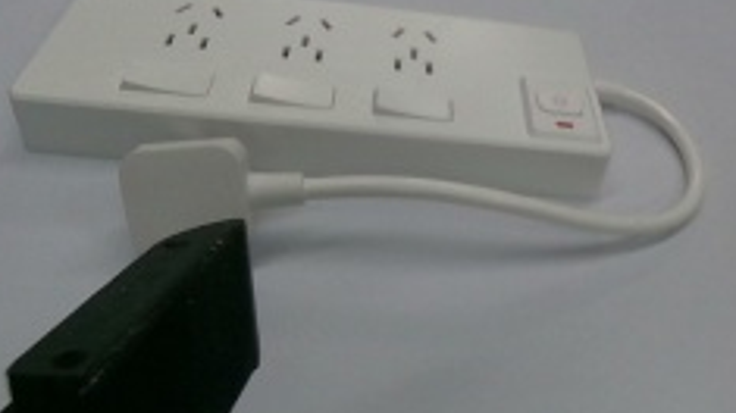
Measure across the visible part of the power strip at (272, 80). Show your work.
Physical size ~ 21.1 cm
Endpoints: (32, 60), (600, 109)
Size in the image = sqrt((600 - 32)**2 + (109 - 60)**2) = 570 px
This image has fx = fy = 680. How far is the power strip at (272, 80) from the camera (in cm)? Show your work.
Depth = focal length * physical size / size in the image = 680 * 21.1 / 570 = 25.2 cm
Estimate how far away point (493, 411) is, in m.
0.201
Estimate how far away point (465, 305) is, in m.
0.227
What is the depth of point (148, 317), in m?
0.073
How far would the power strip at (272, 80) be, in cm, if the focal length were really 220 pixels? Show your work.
Depth = focal length * physical size / size in the image = 220 * 21.1 / 570 = 8.1 cm
